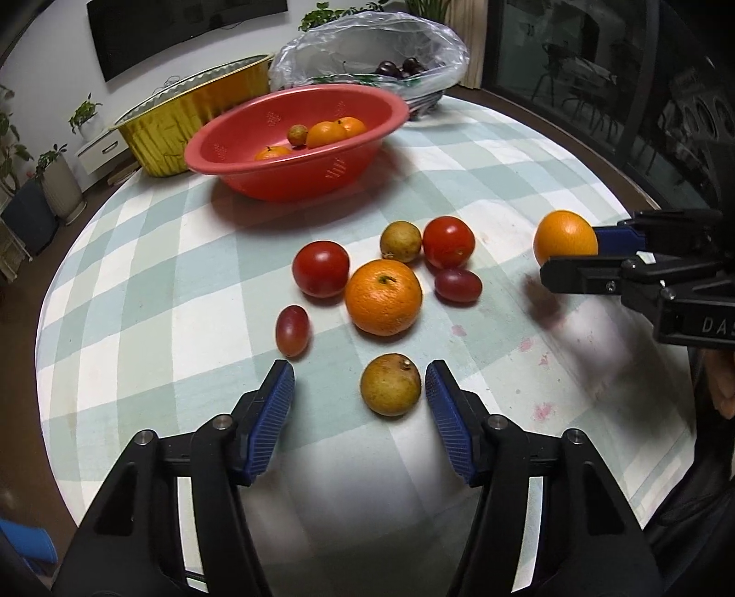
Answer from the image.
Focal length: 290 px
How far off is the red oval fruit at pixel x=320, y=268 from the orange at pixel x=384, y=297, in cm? Around 3.7 centimeters, point to point.
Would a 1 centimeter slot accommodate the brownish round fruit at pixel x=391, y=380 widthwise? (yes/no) No
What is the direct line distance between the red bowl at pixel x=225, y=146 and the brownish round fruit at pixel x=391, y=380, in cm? Best guess: 26.4 centimeters.
